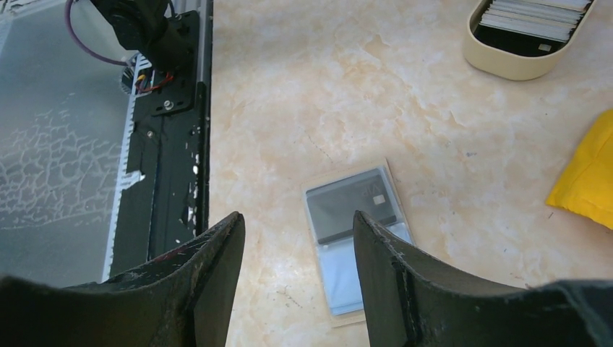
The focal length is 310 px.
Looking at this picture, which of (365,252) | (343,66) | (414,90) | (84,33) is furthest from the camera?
(84,33)

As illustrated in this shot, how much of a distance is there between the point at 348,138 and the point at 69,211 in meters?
0.404

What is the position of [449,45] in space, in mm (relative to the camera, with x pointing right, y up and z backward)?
(177, 161, -386)

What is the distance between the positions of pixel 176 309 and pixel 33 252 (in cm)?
50.7

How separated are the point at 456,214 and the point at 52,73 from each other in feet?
2.328

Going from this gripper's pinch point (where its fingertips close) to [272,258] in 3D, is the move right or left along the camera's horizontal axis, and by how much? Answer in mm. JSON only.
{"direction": "left", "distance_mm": 34}

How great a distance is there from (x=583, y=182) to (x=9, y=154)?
77.7 centimetres

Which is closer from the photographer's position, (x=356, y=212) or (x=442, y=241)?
(x=356, y=212)

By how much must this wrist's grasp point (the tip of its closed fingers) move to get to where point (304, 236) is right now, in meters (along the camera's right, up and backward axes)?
(0.002, -0.046, -0.198)

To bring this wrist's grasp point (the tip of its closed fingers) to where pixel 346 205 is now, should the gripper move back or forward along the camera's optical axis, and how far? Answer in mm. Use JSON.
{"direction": "forward", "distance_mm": 188}

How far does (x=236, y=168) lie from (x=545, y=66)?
36.6 cm

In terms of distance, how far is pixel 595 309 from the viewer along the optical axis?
0.106 ft

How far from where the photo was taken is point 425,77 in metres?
0.378

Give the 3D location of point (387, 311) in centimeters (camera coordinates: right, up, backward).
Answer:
(2.4, -3.9, -9.1)

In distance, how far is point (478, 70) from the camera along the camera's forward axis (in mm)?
364

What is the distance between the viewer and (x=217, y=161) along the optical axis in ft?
1.354

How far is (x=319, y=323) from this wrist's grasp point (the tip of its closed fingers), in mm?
207

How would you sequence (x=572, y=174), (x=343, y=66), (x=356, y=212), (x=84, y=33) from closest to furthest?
(x=356, y=212) < (x=572, y=174) < (x=343, y=66) < (x=84, y=33)

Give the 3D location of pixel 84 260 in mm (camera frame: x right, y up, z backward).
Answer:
(-288, -110, -402)

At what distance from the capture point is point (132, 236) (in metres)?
0.396

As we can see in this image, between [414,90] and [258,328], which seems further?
[414,90]

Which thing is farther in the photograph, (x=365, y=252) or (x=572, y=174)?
(x=572, y=174)

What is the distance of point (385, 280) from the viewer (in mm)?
93

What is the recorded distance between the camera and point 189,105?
452mm

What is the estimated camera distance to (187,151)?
42.9cm

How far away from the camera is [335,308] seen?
1.001 feet

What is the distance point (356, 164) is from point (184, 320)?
306 mm
